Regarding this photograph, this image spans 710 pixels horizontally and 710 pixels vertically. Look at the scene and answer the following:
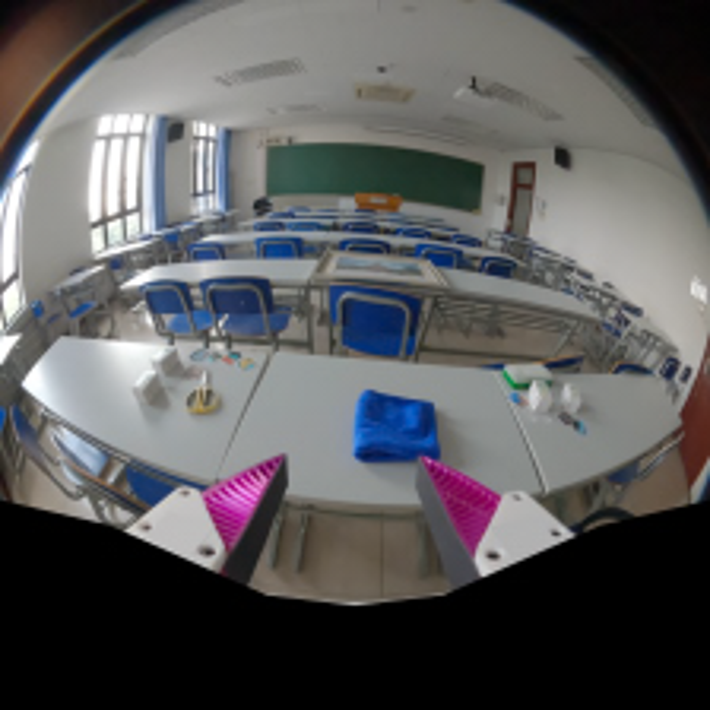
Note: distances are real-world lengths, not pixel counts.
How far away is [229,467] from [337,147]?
706.4 cm

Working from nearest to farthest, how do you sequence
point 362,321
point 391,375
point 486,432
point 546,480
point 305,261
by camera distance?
point 546,480, point 486,432, point 391,375, point 362,321, point 305,261

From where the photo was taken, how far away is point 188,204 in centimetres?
441.5

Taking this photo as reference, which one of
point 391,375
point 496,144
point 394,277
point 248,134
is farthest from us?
point 248,134

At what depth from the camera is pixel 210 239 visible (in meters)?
2.244

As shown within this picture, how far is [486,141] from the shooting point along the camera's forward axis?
14.561 feet

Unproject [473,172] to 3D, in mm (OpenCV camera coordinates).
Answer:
(2950, -4520, 5333)

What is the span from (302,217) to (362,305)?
307.0cm

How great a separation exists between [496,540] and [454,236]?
3144 millimetres

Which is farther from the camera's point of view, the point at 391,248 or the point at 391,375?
the point at 391,248

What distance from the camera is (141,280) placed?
1.248 meters

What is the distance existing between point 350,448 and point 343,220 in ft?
10.620

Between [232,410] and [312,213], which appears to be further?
[312,213]

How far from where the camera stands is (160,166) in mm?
2951

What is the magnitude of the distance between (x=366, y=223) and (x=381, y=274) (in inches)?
69.22

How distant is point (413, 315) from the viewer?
1.095 metres

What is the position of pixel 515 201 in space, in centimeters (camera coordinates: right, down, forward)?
(383.5, -367.3, 507.0)

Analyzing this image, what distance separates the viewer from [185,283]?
1.171m

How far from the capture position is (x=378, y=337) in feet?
4.361

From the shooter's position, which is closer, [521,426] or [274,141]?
[521,426]

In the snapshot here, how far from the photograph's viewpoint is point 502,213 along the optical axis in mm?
5577

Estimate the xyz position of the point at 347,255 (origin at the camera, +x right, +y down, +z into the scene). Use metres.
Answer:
(-0.049, -0.580, 1.558)

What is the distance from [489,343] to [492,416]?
202.7 centimetres
